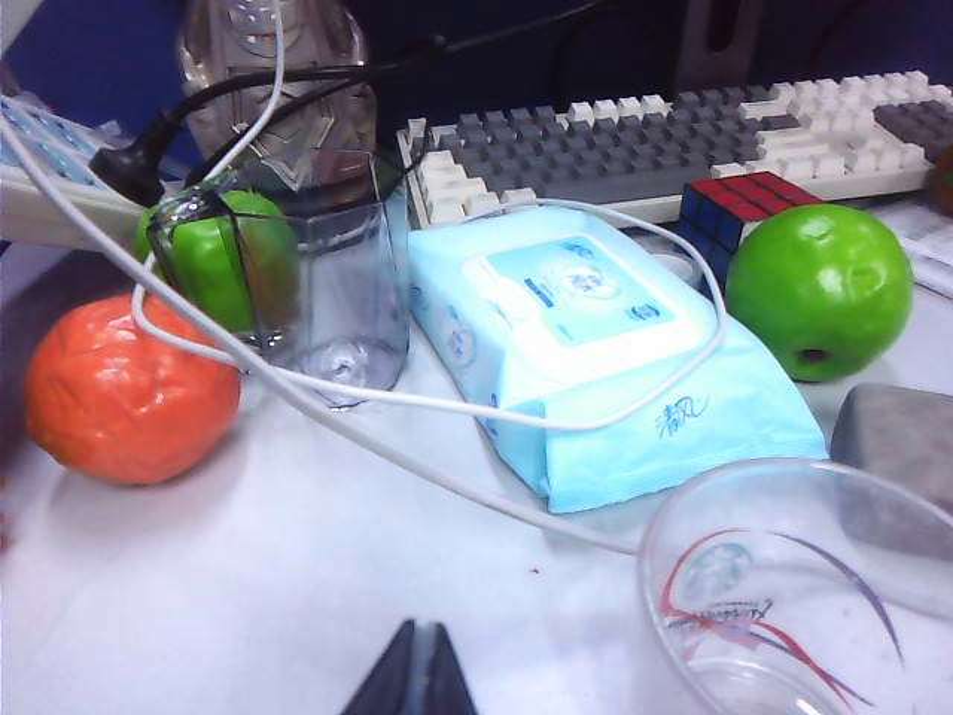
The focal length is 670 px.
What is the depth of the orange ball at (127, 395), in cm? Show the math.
Real span ≈ 5.9 cm
Endpoints: (76, 470), (164, 343)
Apparent span = √((164 - 76)² + (470 - 343)²) = 155 px
Depth = focal length · real span / apparent span = 670 · 5.9 / 155 = 25.5 cm
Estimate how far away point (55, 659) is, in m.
0.23
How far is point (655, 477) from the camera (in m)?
0.26
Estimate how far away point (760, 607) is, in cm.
19.8
